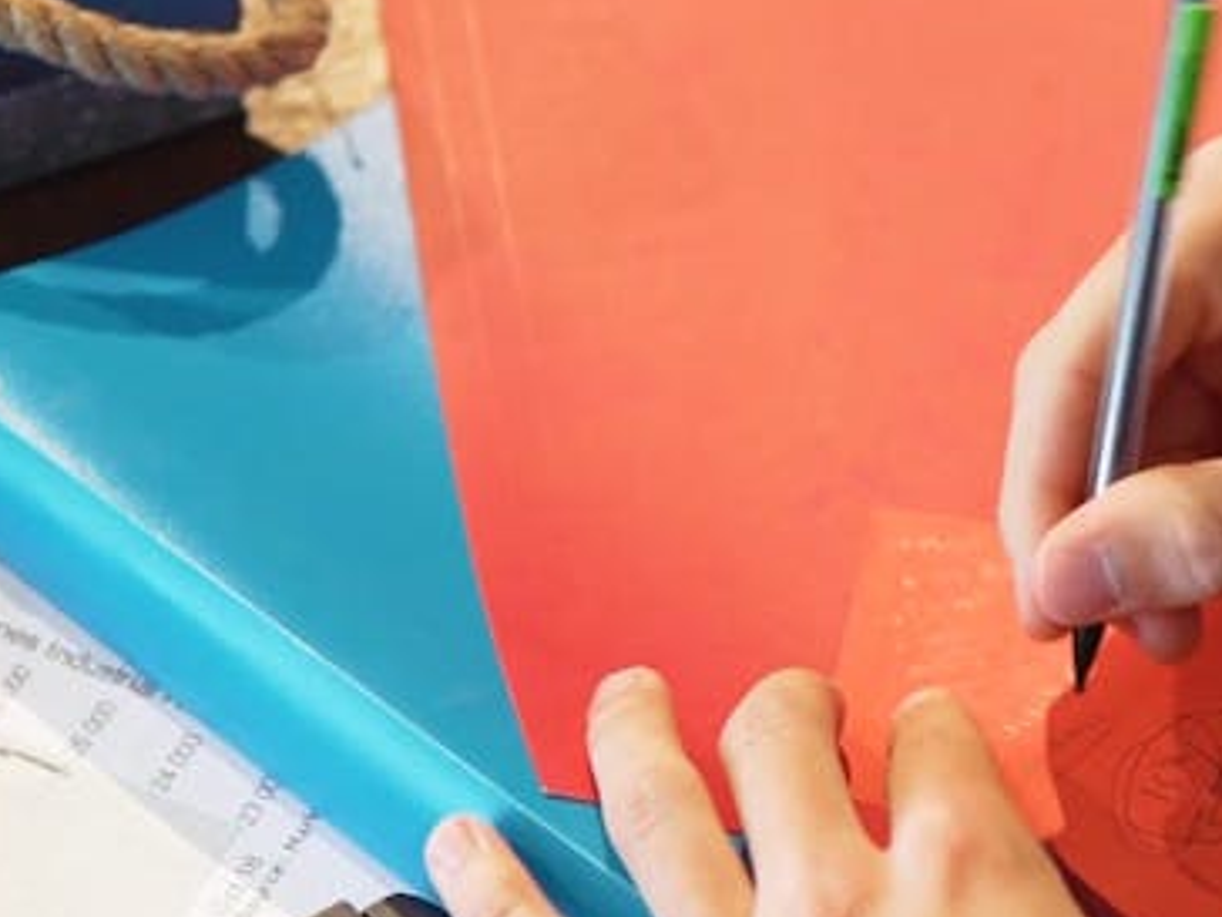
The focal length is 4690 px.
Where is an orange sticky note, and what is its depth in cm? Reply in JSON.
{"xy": [948, 646], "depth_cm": 93.4}
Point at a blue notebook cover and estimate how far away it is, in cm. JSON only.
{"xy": [253, 502], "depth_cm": 96.3}
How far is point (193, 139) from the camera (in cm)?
106.2
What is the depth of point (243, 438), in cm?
97.7
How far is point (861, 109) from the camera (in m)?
1.047
